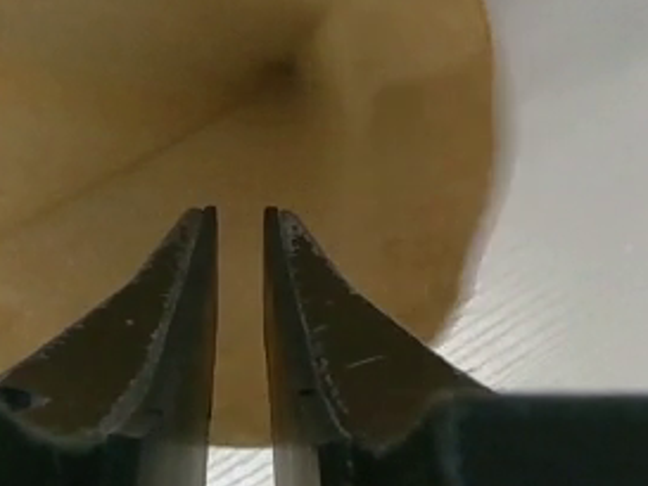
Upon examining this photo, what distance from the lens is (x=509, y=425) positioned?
3.4cm

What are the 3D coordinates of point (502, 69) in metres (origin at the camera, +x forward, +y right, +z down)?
(0.327, 0.062, -0.061)

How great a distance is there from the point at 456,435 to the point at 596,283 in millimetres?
313

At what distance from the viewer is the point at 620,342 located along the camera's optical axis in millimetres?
339

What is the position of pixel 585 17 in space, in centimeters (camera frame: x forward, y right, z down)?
(32.2, 9.0, -7.8)

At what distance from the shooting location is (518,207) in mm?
334

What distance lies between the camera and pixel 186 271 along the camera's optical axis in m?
0.112

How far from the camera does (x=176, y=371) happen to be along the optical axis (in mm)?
91

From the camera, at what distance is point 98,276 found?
0.169 meters

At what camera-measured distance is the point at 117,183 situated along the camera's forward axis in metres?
0.177

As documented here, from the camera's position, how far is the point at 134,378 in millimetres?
82

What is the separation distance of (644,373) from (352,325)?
0.269m

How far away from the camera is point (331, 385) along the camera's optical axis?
0.266ft

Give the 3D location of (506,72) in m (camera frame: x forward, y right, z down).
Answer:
(0.327, 0.064, -0.060)

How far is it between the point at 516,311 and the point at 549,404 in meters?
0.311

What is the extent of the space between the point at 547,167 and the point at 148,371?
0.267 metres
